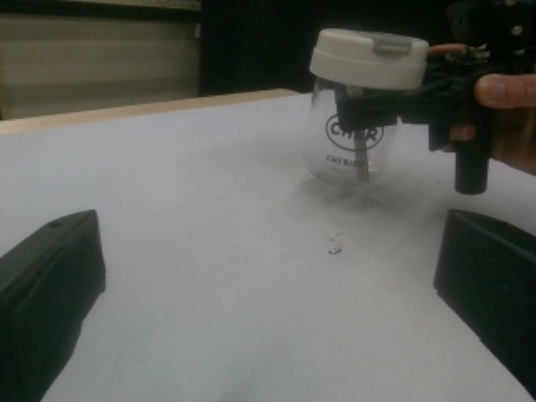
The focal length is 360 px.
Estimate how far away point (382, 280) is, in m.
0.237
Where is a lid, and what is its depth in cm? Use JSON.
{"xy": [362, 59], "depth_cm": 25.0}
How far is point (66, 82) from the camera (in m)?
1.453
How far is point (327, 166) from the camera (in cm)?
30.1
